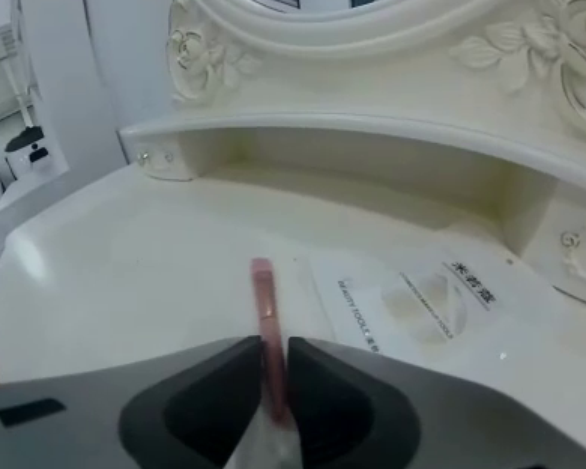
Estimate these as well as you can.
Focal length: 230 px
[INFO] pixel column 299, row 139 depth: 29 cm
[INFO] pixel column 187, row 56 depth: 29 cm
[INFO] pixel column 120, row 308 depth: 14 cm
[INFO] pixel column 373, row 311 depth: 13 cm
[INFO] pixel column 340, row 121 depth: 15 cm
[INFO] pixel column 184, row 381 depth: 6 cm
